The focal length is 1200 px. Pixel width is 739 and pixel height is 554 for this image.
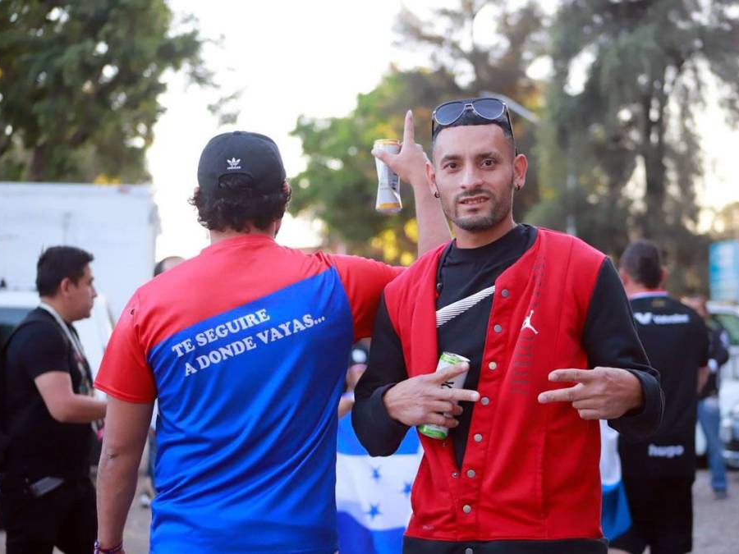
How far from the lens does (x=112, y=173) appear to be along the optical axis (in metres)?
25.6

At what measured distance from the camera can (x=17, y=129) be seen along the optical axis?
2184 centimetres

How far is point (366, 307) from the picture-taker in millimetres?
3537

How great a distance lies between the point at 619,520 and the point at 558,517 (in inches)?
164

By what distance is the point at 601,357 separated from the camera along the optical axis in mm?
3081

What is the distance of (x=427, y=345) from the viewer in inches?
126

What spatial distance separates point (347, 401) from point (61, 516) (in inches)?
53.5

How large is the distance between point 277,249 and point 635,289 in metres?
4.24

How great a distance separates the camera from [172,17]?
922 inches

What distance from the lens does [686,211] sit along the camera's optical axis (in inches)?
1325

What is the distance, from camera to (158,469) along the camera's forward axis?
137 inches

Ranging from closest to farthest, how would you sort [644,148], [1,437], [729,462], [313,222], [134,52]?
1. [1,437]
2. [729,462]
3. [134,52]
4. [644,148]
5. [313,222]

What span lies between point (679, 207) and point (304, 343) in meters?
31.7

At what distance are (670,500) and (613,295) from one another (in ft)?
13.8

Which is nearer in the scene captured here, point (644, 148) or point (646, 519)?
point (646, 519)

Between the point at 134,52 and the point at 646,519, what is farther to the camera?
the point at 134,52

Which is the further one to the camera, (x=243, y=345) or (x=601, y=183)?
(x=601, y=183)

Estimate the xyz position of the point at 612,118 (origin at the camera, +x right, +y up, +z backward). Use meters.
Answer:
(6.68, 4.36, -33.01)

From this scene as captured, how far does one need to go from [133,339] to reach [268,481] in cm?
56

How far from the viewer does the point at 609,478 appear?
708cm

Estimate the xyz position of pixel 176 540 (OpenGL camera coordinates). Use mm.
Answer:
(-535, -730, -3329)

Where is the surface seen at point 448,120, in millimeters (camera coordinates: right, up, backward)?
(222, 439, -3360)

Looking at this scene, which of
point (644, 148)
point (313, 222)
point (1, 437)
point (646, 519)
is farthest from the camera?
point (313, 222)
